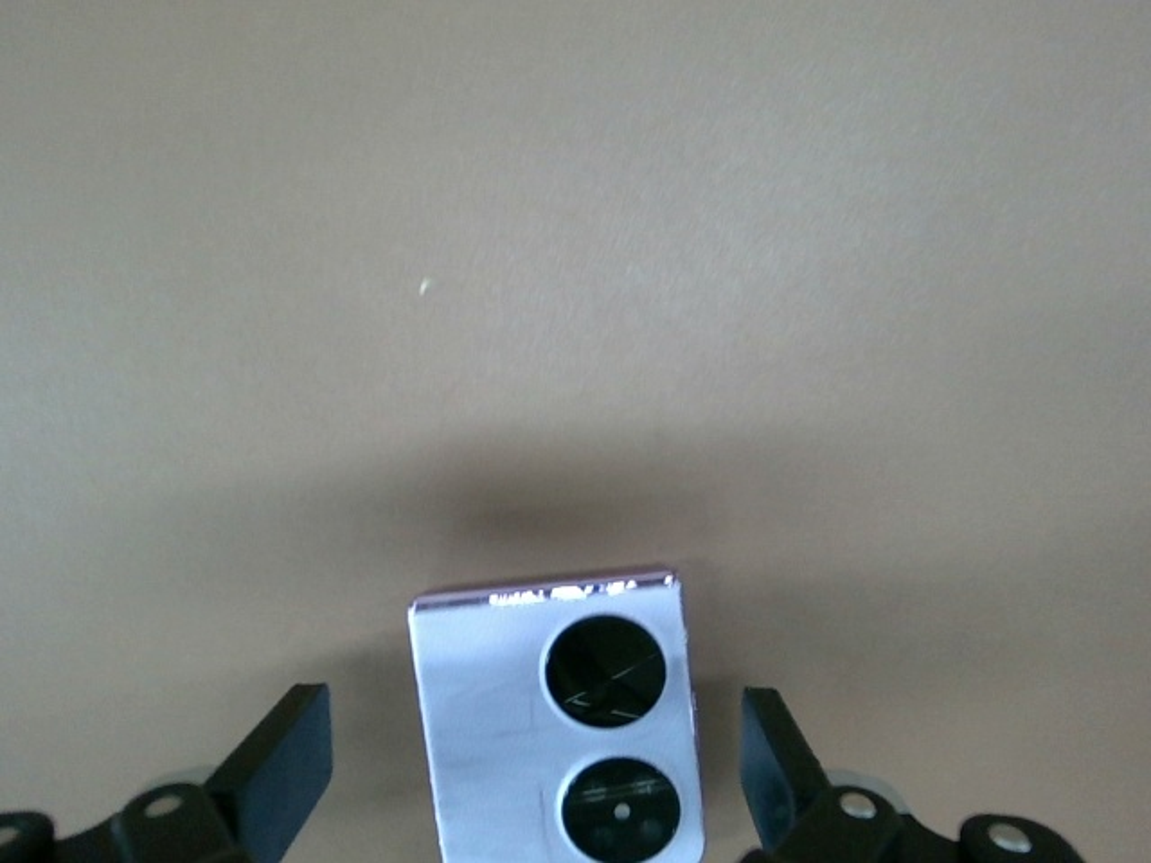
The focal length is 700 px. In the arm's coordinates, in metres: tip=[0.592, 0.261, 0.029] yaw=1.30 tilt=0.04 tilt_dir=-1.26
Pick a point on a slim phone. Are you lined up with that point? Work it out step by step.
Slim phone: at (558, 709)
Spot straight below the gripper: (544, 664)
Error right in the image ~ 0.003 m
Error up in the image ~ -0.013 m
Image right, in the arm's axes = (cos(yaw), sin(yaw)) = (cos(1.30), sin(1.30)) = (0.267, 0.964)
Image up, in the arm's axes = (-sin(yaw), cos(yaw)) = (-0.964, 0.267)
Move = error right * image right + error up * image up = 0.003 * (0.267, 0.964) + (-0.013) * (-0.964, 0.267) = (0.013, -0.001) m
Goal = tip + move = (0.592, 0.261) + (0.013, -0.001) = (0.605, 0.260) m
Distance to move = sqrt(0.013**2 + (-0.001)**2) = 0.013 m
Lined up (within 0.02 m)? 0.013 < 0.02, so yes
